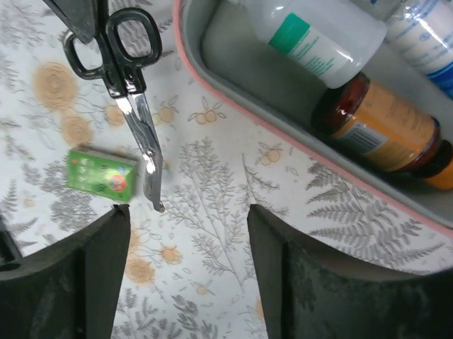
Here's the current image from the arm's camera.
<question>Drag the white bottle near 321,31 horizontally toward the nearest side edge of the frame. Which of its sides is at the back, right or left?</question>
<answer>Left.</answer>
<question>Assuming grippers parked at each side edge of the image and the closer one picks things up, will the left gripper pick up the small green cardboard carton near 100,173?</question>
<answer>Yes.</answer>
